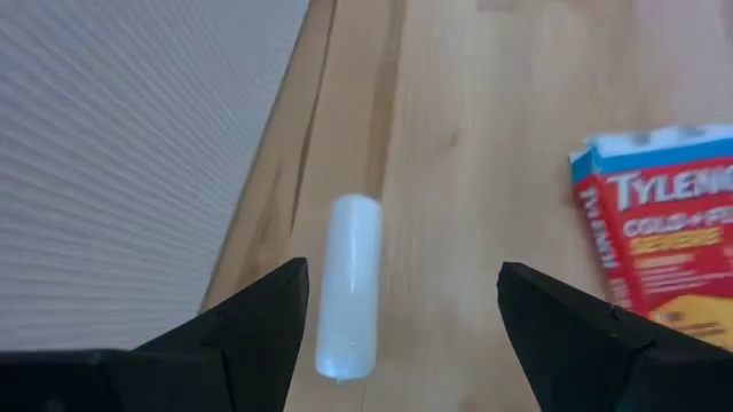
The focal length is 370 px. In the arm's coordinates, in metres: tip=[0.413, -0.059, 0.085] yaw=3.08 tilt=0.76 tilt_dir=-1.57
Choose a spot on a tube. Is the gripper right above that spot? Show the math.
Tube: at (348, 285)
Where the gripper would land: (399, 314)
Error right in the image ≈ -0.025 m
Error up in the image ≈ 0.012 m
Image right, in the arm's axes = (cos(yaw), sin(yaw)) = (cos(3.08), sin(3.08)) = (-0.998, 0.062)
Image up, in the arm's axes = (-sin(yaw), cos(yaw)) = (-0.062, -0.998)
Move = error right × image right + error up × image up = -0.025 × (-0.998, 0.062) + 0.012 × (-0.062, -0.998) = (0.024, -0.014) m
Goal = tip + move = (0.413, -0.059) + (0.024, -0.014) = (0.437, -0.073) m
Length of the move = √(0.024² + (-0.014)²) = 0.028 m
Lined up (within 0.02 m)? 0.028 ≥ 0.02, so no
